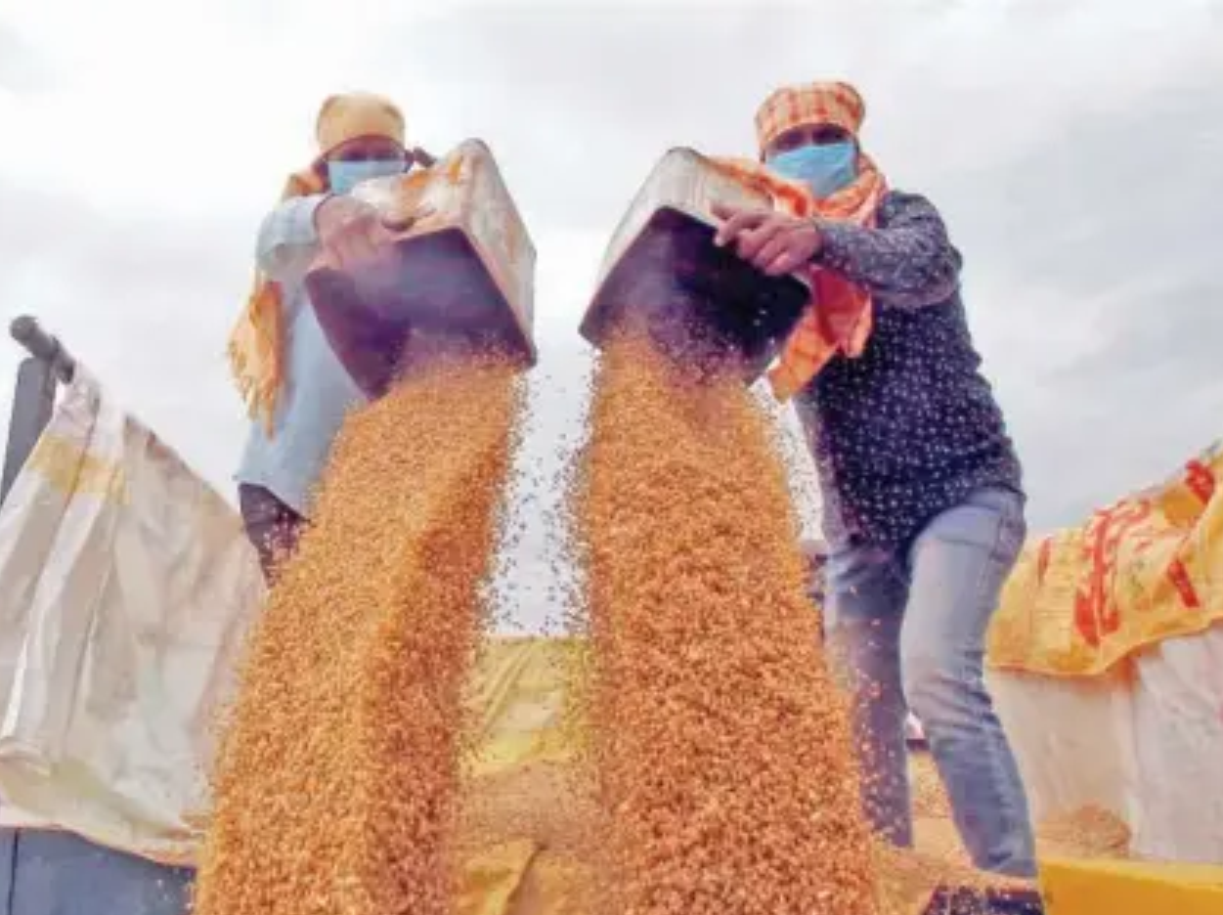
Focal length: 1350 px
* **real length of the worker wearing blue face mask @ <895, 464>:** 1.5 m.
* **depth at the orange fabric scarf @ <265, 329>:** 2.8 m.
